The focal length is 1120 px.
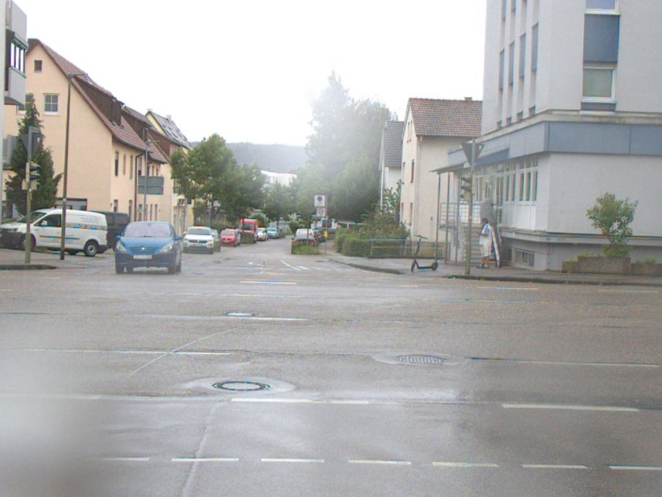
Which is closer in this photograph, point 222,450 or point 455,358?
point 222,450

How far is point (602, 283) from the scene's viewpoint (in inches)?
1228

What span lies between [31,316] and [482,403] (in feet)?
33.4

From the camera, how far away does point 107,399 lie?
1206 cm

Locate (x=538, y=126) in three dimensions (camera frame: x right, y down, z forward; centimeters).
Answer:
(708, -397, 3871)

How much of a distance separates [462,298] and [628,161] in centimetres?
1522

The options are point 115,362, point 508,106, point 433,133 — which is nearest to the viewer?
point 115,362

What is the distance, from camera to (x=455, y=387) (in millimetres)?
13443

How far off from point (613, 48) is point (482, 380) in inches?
1024

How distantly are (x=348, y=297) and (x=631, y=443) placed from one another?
14432 millimetres

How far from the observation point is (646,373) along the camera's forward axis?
49.2 feet

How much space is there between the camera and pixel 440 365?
49.4 feet

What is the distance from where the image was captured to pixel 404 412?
1151 centimetres

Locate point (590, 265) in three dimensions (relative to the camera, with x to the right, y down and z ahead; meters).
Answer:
(7.87, 0.48, 34.32)

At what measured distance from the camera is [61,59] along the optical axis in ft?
226

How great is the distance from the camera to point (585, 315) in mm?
22256

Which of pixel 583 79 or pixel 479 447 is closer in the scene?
pixel 479 447

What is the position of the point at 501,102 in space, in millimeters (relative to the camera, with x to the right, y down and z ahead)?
(7144, -5828, 47477)

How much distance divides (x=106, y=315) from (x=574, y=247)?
21592 millimetres

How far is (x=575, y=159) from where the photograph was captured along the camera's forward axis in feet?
124

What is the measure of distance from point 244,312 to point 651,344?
759 centimetres

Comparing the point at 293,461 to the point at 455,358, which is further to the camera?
the point at 455,358

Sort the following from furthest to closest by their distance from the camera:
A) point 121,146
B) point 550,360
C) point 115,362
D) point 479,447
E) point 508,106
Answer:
point 121,146
point 508,106
point 550,360
point 115,362
point 479,447
